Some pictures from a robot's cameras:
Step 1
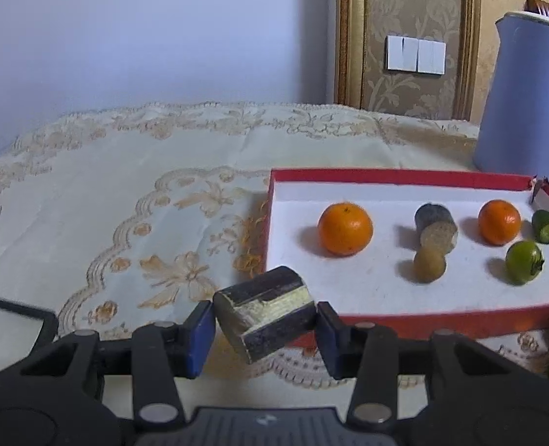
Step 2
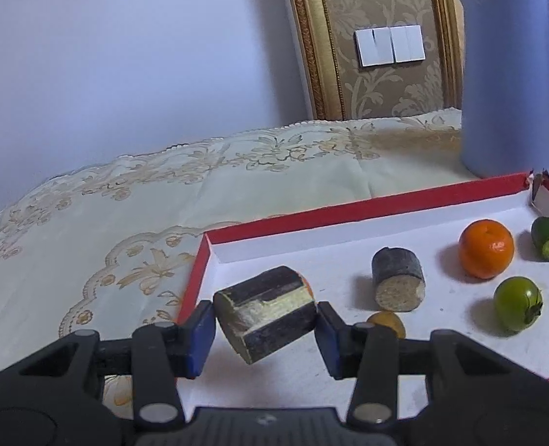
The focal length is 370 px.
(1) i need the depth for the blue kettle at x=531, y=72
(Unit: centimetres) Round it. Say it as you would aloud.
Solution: twenty-seven centimetres
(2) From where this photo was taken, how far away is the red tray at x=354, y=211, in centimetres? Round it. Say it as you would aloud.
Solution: thirty centimetres
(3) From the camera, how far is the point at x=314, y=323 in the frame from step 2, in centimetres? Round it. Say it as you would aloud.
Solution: fourteen centimetres
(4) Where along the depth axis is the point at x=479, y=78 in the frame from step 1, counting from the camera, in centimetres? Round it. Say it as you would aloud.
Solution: eighty-nine centimetres
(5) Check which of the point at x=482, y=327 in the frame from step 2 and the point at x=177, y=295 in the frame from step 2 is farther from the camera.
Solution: the point at x=177, y=295 in the frame from step 2
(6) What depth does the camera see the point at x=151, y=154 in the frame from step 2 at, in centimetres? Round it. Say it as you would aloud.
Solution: sixty-six centimetres
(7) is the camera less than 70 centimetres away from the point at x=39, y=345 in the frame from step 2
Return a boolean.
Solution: true
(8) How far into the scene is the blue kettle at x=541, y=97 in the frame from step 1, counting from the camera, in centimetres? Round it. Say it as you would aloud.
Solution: thirty-four centimetres
